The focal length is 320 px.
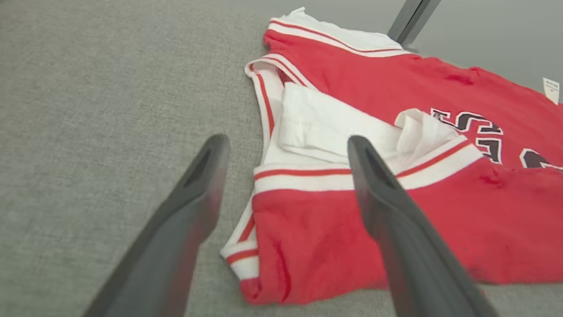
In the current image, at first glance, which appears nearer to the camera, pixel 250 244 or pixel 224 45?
pixel 250 244

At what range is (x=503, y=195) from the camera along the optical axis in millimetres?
208

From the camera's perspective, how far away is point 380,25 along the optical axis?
1.992 feet

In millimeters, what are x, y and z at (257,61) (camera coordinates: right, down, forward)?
(-19, -75, 240)

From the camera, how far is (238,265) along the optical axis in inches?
5.76

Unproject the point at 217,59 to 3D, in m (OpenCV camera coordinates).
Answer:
(-0.050, -0.077, 0.240)

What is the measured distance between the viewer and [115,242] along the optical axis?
146 millimetres

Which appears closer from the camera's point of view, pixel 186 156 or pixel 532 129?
pixel 186 156

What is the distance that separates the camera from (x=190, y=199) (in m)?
0.081

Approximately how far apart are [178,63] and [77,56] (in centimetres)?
6.4

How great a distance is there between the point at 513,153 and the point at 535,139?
51 millimetres

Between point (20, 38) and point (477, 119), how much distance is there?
1.171 ft

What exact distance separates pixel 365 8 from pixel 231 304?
59.7 cm

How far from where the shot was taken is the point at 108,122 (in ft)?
0.591

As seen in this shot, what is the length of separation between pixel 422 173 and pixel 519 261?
0.071m

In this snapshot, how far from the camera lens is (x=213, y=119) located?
20.0 cm

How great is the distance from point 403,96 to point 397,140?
7.6cm

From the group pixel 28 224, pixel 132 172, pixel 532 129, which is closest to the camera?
pixel 28 224

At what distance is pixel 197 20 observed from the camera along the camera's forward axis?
0.900 ft

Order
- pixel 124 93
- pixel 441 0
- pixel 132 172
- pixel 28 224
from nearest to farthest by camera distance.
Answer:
pixel 28 224, pixel 132 172, pixel 124 93, pixel 441 0

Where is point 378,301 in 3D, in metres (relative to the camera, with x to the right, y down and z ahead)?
(0.047, 0.069, 0.157)

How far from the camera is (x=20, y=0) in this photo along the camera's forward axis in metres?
0.233
